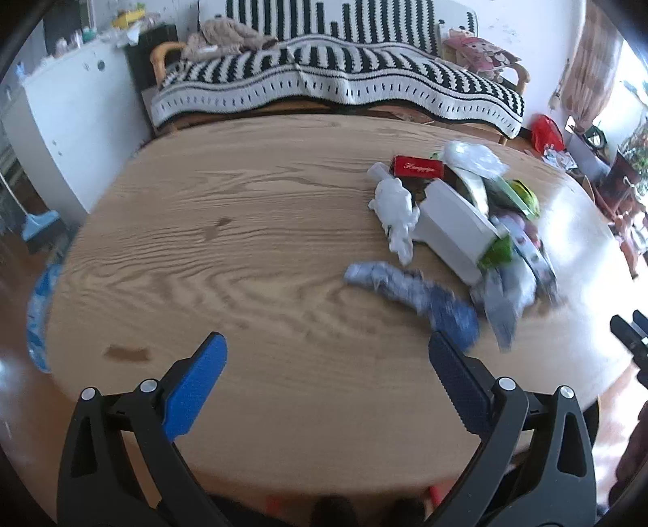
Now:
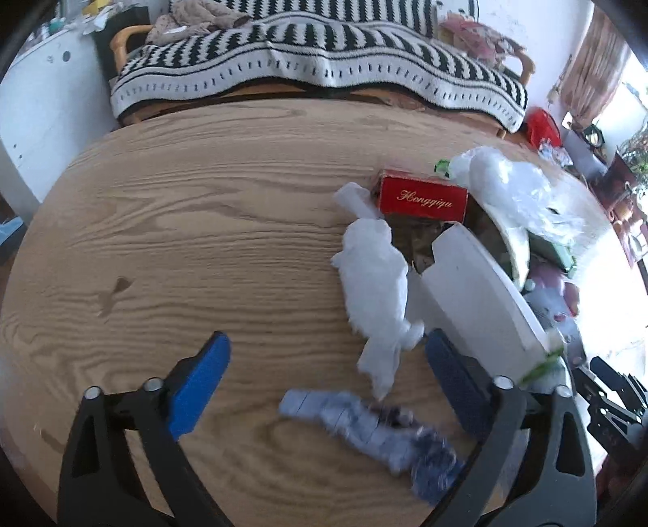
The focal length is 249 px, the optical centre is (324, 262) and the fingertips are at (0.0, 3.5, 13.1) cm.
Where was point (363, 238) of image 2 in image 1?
[386, 185]
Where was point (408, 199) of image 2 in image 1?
[410, 168]
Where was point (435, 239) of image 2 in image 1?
[426, 187]
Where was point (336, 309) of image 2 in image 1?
[374, 229]
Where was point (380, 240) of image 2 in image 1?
[395, 185]
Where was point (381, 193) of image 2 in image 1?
[395, 166]
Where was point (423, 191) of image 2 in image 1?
[418, 163]
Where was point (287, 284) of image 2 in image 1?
[343, 216]
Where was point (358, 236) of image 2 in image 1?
[383, 185]
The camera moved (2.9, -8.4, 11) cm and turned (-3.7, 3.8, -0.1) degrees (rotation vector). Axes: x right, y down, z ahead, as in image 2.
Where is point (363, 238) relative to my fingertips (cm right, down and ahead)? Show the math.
Match in image 1: (386, 185)
Lens distortion: too large to triangulate
Depth: about 14.1 cm
Right of the camera = (x - centre x) * depth / focal length = (363 - 324) * 14.1 / 249 = 2.2 cm
Down from the camera = (y - centre y) * depth / focal length = (238 - 262) * 14.1 / 249 = -1.4 cm
Offset = (right, down, depth) - fingertips = (2.2, -1.4, 14.1) - (0.0, 3.5, 13.1) = (2.2, -4.9, 1.0) cm
Is that point where the fingertips would close? no
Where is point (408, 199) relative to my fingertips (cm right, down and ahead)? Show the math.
Match in image 1: (410, 168)
Lens distortion: too large to triangulate
Depth: about 14.1 cm
Right of the camera: about 5.0 cm
Down from the camera: about -3.8 cm
Offset = (right, down, depth) - fingertips = (5.0, -3.8, 14.1) - (0.0, 3.5, 13.1) = (5.0, -7.3, 1.0) cm
Is that point where the fingertips would close? no
